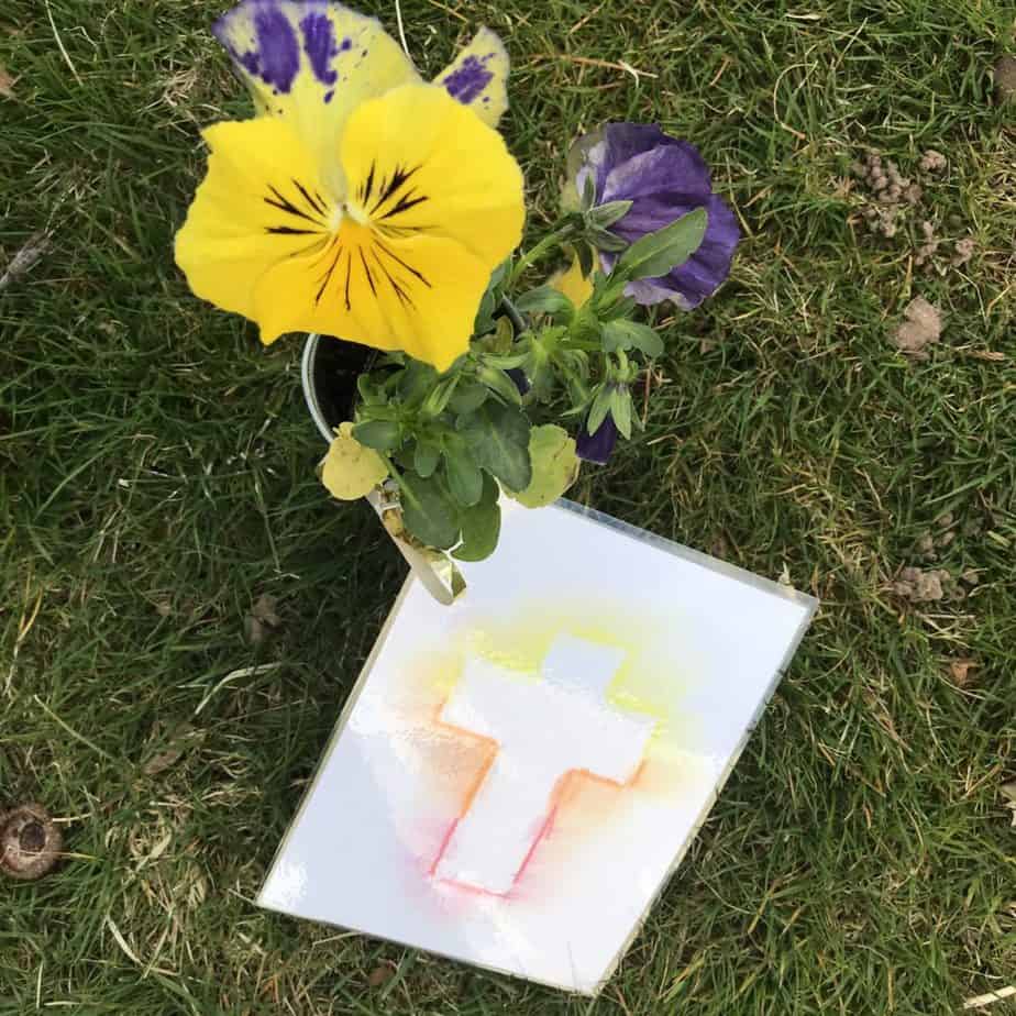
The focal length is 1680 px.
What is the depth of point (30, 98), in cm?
49.0
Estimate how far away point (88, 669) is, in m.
0.500
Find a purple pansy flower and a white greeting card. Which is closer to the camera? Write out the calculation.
Purple pansy flower: at (659, 205), depth ≈ 39.5 cm
White greeting card: at (536, 748), depth ≈ 49.8 cm
Compare the depths: 39.5 < 49.8
Closer to the camera: purple pansy flower
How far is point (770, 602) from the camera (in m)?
0.505
